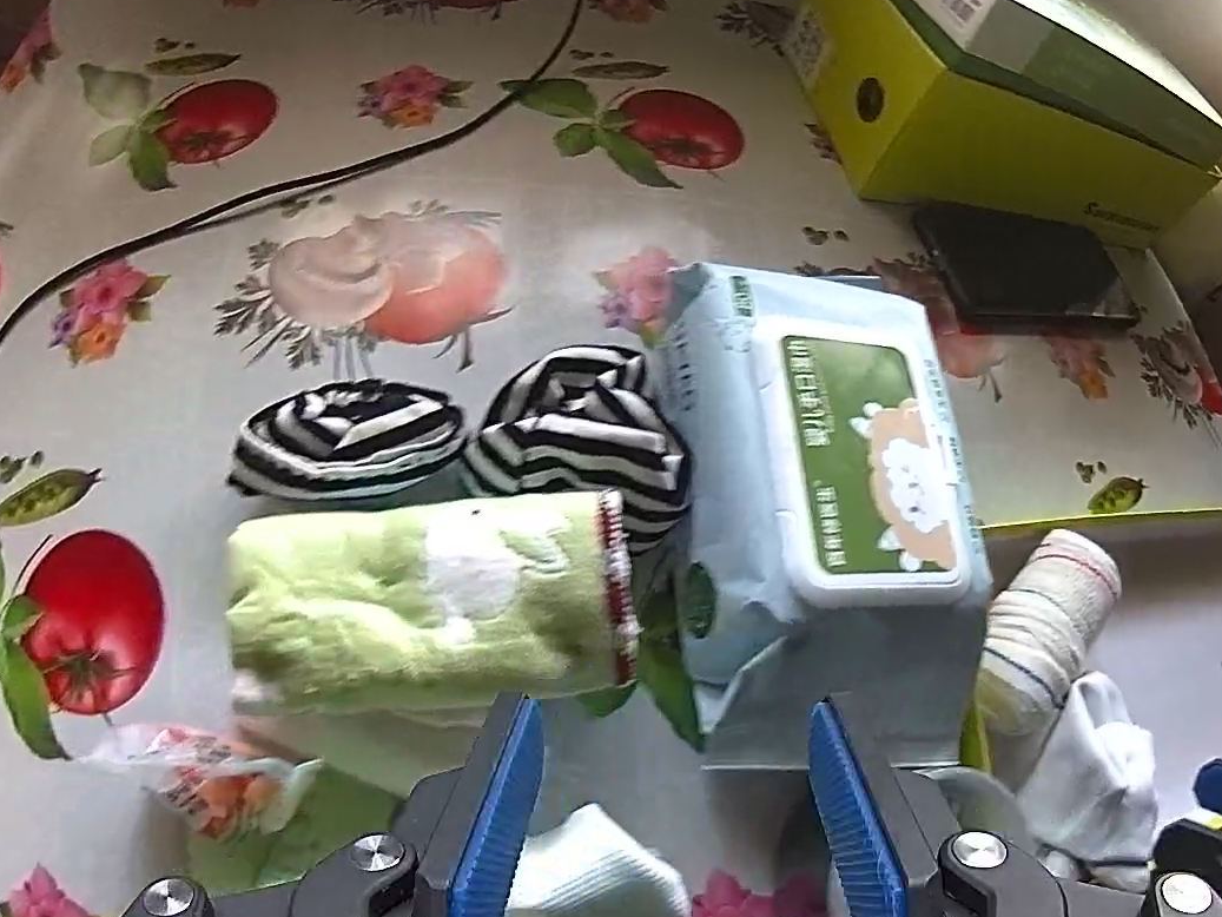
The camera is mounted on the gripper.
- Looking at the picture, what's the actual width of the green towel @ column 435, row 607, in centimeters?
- 5.5 cm
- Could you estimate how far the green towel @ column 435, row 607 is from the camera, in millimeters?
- 178 mm
